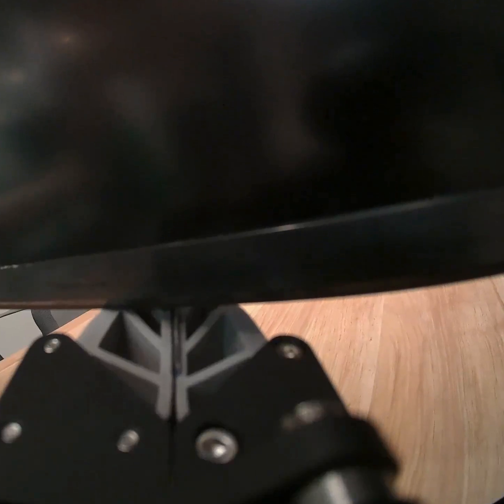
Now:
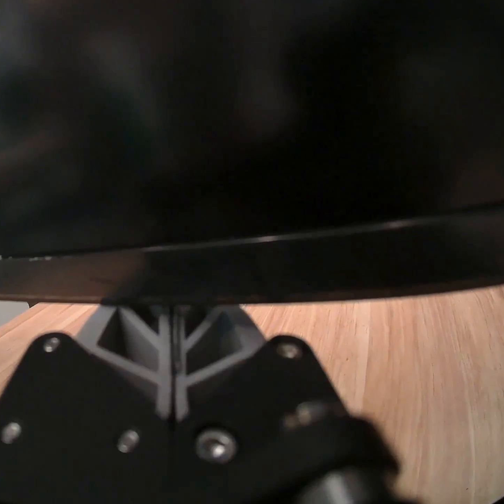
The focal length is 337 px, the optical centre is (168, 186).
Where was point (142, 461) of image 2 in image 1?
on the gripper
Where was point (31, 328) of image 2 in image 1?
hidden
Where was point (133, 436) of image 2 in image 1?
on the gripper
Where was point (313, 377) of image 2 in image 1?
on the gripper
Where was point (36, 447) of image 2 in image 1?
on the gripper
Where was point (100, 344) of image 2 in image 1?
on the gripper
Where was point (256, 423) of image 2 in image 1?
on the gripper
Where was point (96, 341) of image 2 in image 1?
on the gripper
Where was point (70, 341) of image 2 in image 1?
on the gripper
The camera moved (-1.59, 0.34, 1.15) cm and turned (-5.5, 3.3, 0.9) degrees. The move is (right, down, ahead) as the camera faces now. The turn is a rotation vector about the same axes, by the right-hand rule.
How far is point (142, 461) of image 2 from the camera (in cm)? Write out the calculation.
In image 1: it moves with the camera, so can't triangulate
Depth by eye ~ 4.8 cm
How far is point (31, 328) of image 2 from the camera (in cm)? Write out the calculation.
In image 1: hidden, so can't triangulate
Depth by eye ~ 56.0 cm
